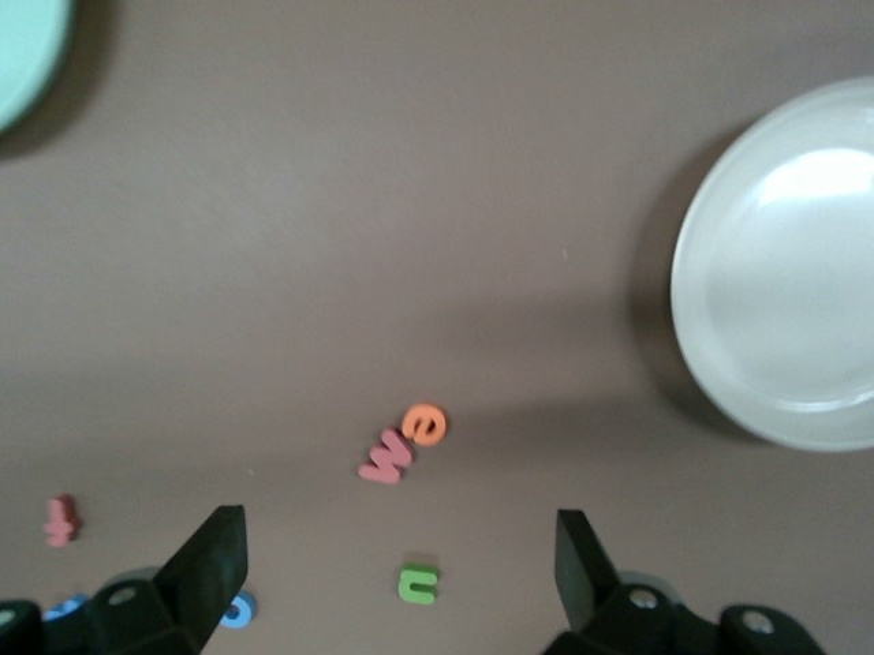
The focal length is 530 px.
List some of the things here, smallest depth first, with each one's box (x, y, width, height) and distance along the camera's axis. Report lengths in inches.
white plate: [672, 78, 202, 372]; 12.0 in
orange foam letter: [401, 404, 46, 42]; 12.8 in
pink foam letter: [358, 428, 54, 56]; 12.9 in

